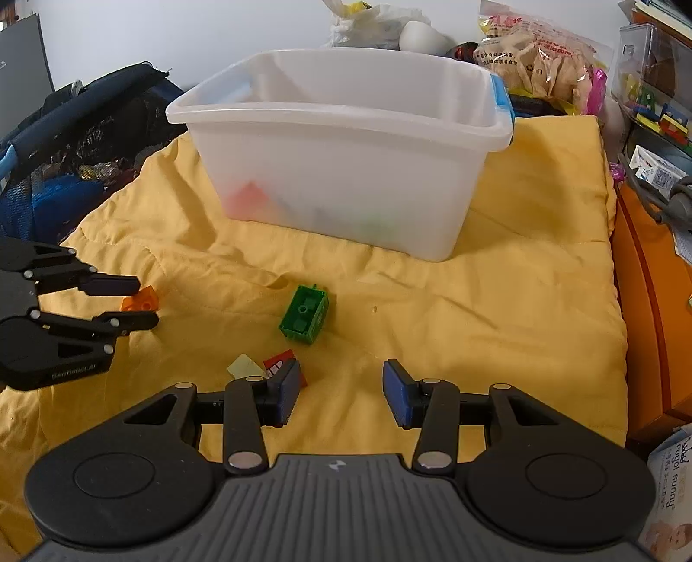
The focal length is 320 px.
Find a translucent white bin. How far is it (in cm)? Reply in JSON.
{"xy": [346, 147], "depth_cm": 20.2}
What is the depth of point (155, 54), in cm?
75.1
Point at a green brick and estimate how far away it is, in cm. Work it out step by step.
Pixel: (304, 315)
Edge pixels: (293, 340), (318, 289)
Apparent size = sqrt((318 - 293)**2 + (340 - 289)**2) = 57 px
Real size ~ 3.9 cm
Depth = focal length * real size / apparent size = 320 * 3.9 / 57 = 21.9 cm
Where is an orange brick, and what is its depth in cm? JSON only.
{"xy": [140, 301], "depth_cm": 22.9}
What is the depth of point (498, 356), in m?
0.201
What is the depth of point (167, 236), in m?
0.285
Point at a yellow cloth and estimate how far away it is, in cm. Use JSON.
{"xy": [497, 302], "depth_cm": 23.8}
